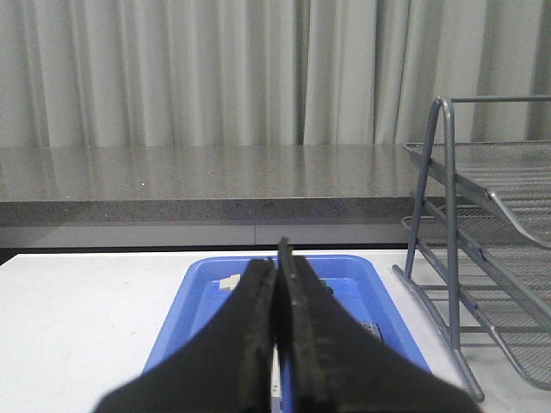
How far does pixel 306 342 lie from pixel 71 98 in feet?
4.65

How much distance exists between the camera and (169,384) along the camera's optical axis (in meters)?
0.06

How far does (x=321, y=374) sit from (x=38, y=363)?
49.7cm

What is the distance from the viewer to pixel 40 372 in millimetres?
441

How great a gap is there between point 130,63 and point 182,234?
76.7cm

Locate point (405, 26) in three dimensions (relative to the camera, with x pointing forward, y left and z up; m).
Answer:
(1.264, -0.385, 0.479)

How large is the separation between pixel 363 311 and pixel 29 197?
0.60 m

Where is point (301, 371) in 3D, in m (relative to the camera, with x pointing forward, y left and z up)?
(0.068, -0.004, -0.029)

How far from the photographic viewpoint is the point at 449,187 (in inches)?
17.16

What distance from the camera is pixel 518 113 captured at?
1.34m

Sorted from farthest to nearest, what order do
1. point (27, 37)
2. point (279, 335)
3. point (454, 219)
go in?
point (27, 37)
point (454, 219)
point (279, 335)

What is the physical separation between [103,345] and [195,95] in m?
0.94

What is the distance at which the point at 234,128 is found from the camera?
1.35 metres

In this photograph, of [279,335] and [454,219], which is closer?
[279,335]

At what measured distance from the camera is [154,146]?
52.42 inches

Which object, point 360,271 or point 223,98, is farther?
point 223,98

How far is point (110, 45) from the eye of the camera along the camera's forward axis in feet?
4.15

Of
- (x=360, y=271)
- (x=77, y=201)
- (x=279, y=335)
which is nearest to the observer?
(x=279, y=335)

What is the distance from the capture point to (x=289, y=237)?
74.4 cm

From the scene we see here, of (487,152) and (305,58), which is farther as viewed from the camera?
(305,58)

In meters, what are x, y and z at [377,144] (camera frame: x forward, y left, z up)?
(1.323, -0.317, 0.133)

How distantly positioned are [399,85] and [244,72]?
0.48m

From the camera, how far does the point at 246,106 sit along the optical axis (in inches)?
51.63
